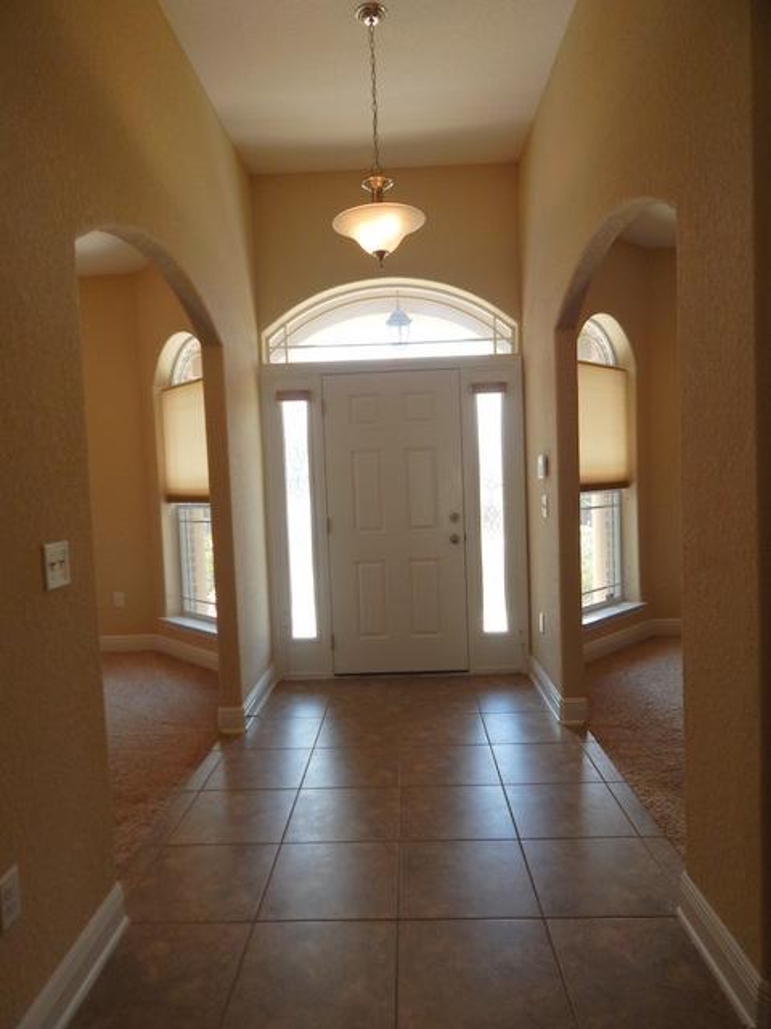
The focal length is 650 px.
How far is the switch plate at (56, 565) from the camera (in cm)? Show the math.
Edges: (55, 541), (58, 589)
Physical span ≈ 12.5 cm
Span in pixels = sqrt((58 - 55)^2 + (589 - 541)^2) = 48 px
Depth = focal length * physical span / span in pixels = 650 * 12.5 / 48 = 169.3 cm
